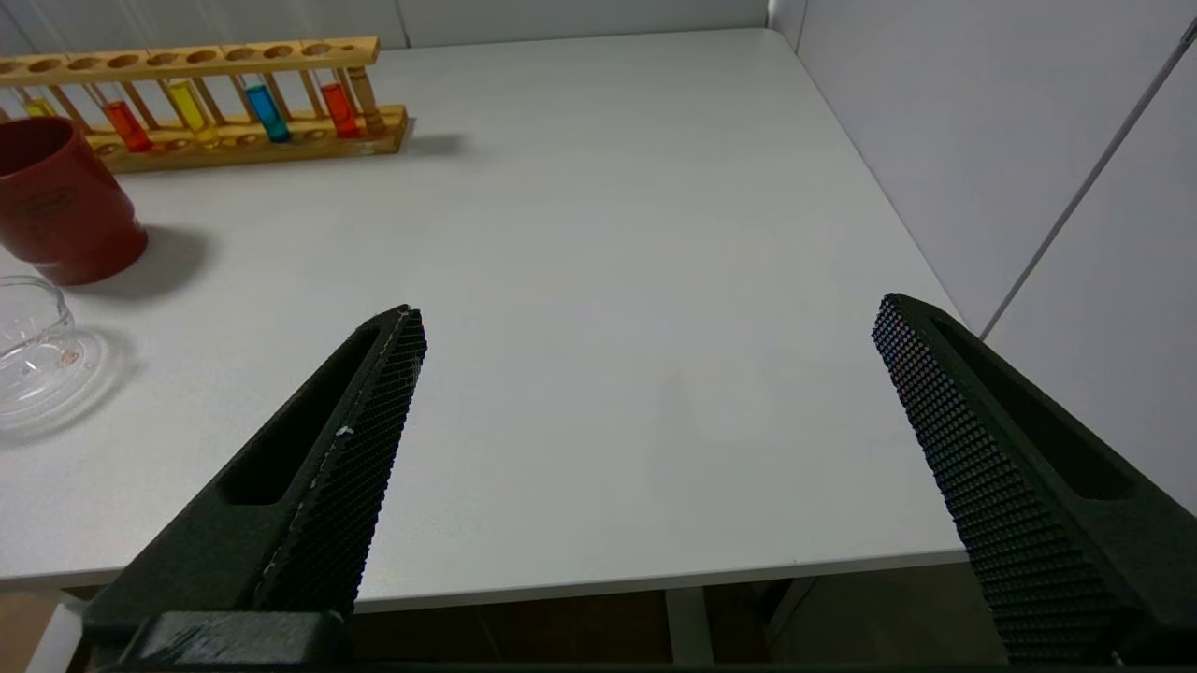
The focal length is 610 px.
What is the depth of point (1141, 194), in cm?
27.1
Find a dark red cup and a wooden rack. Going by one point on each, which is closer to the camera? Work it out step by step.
Dark red cup: pixel (72, 232), depth ≈ 40.1 cm
Wooden rack: pixel (342, 54), depth ≈ 46.6 cm
Comparison: 40.1 < 46.6
Closer to the camera: dark red cup
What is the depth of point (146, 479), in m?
0.325
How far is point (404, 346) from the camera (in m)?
0.114
